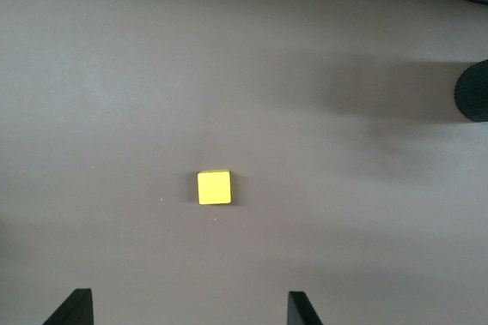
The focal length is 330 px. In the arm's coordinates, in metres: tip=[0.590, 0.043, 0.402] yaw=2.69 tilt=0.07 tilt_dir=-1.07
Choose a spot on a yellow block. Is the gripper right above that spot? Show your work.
Yellow block: pixel (214, 182)
Where the gripper would land: (219, 199)
Error right in the image ≈ -0.007 m
Error up in the image ≈ 0.028 m
Image right, in the arm's axes = (cos(yaw), sin(yaw)) = (cos(2.69), sin(2.69)) = (-0.900, 0.436)
Image up, in the arm's axes = (-sin(yaw), cos(yaw)) = (-0.436, -0.900)
Move = error right * image right + error up * image up = -0.007 * (-0.900, 0.436) + 0.028 * (-0.436, -0.900) = (-0.006, -0.028) m
New position = tip + move = (0.590, 0.043) + (-0.006, -0.028) = (0.584, 0.015) m
Distance to move = sqrt((-0.006)^2 + (-0.028)^2) = 0.029 m
Lined up (within 0.02 m)? 0.029 >= 0.02, so no
